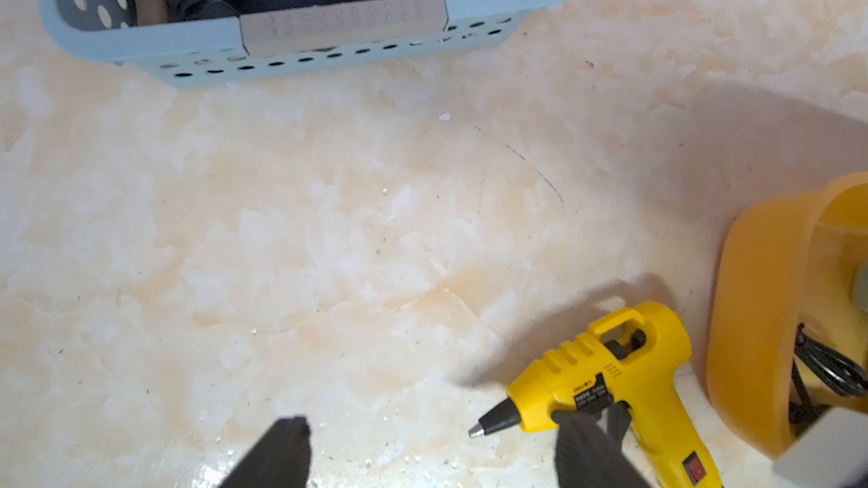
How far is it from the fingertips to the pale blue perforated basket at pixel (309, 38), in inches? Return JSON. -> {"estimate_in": 5.3}
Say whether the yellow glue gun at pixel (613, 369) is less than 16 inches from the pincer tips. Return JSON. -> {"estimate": true}
